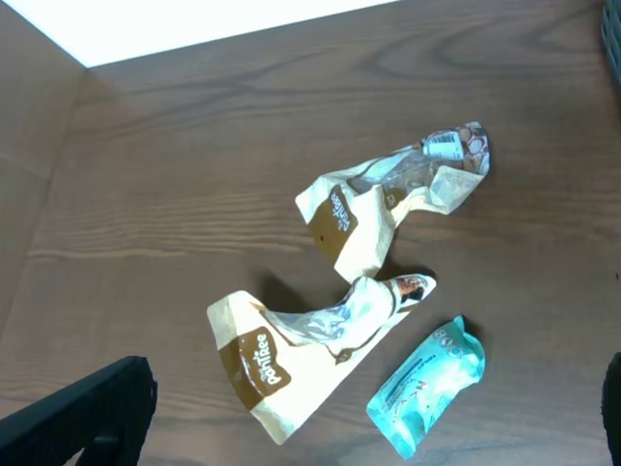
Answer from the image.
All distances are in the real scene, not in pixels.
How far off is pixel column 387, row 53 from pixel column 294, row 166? 19.0 centimetres
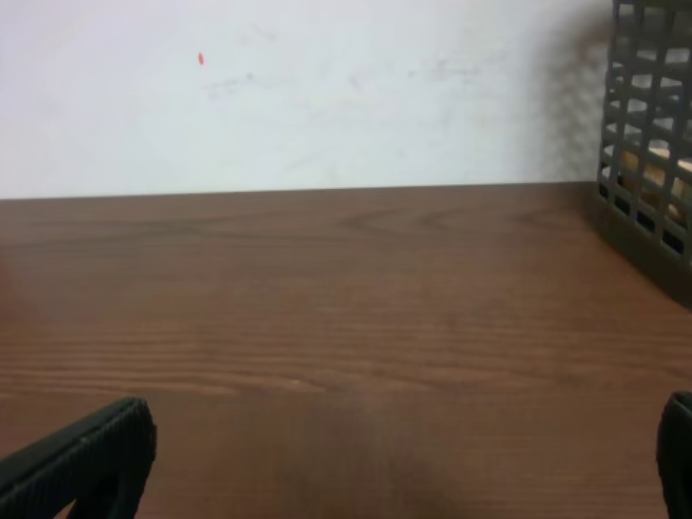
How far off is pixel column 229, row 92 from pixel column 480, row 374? 43.8 centimetres
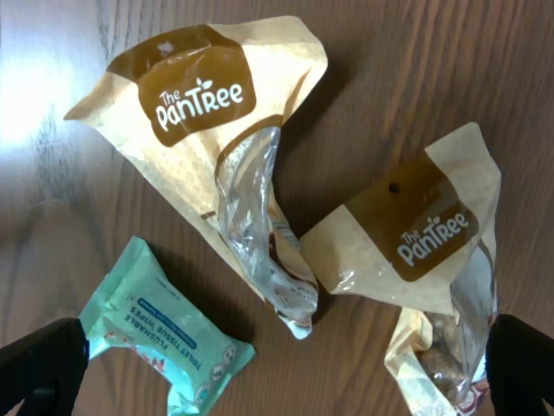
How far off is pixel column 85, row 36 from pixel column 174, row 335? 19.2 centimetres
